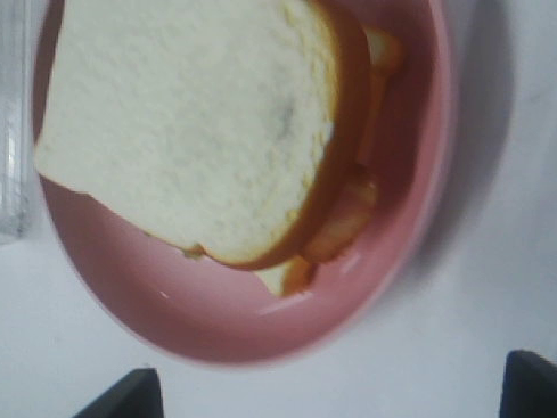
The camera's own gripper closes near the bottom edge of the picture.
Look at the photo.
Is the pointing axis of your fingers within 3 cm of the plate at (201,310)? -> no
Measure the sideways offset of the bread slice at (209,119) from the jaws. Reply in plain English. -> Looks like 3.5 cm to the left.
Quick one: in the hand's frame, is the bread slice at (209,119) up or down from the tool line, and how far? Reply in plain English. -> About 4.6 cm up.
what's the forward distance to the plate from the fingertips along the tool axis
Reply in plain English. -> 13.5 cm in the pointing direction.
